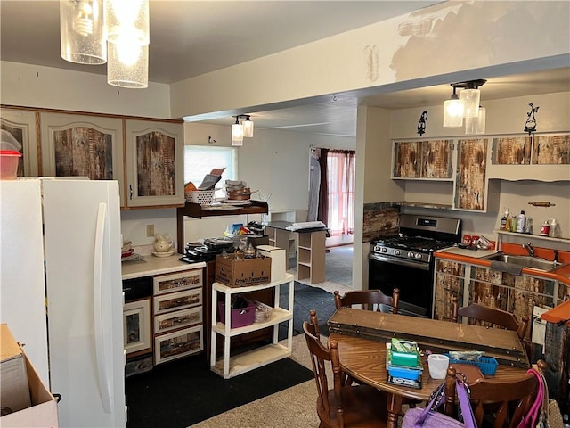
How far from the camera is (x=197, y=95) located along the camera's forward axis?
3395 mm

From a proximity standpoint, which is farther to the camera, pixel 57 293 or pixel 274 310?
pixel 274 310

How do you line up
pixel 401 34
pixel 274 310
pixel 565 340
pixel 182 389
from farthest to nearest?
pixel 274 310 > pixel 182 389 > pixel 565 340 > pixel 401 34

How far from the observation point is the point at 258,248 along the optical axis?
3709 millimetres

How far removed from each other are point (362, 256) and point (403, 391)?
3053 millimetres

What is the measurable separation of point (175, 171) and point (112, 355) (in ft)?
5.97

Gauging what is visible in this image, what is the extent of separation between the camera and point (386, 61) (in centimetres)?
203

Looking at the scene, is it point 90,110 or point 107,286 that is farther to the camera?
point 90,110

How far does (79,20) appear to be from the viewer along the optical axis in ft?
4.03

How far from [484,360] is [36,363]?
7.00 ft

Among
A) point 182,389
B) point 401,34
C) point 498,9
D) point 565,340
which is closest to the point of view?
point 498,9

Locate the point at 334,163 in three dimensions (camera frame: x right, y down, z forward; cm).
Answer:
(103, -105, 869)

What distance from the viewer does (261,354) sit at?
3.70 meters

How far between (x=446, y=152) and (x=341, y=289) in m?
2.41

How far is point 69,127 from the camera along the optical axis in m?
3.18

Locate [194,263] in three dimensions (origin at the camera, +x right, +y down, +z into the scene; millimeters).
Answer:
(-759, 415, 3506)

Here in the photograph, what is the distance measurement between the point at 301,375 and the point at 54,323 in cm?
196

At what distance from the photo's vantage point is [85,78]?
3320 millimetres

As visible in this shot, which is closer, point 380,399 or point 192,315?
point 380,399

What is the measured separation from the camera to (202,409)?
289 cm

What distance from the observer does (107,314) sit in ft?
7.52

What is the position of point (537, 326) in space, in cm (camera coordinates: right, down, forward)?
(187, 83, 309)

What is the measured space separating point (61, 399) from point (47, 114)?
6.59 ft
